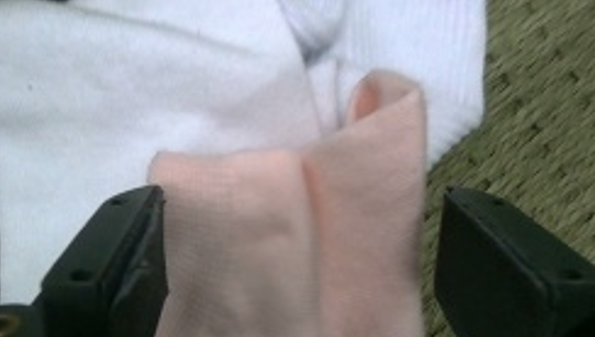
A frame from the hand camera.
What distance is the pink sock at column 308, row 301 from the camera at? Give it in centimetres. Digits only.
10.2
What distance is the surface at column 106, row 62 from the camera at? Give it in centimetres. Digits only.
12.0
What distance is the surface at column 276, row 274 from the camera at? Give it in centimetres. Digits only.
10.2
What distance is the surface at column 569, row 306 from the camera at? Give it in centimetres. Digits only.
7.0
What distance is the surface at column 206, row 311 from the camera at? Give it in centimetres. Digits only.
10.4
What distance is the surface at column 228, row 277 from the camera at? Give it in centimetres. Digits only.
10.3
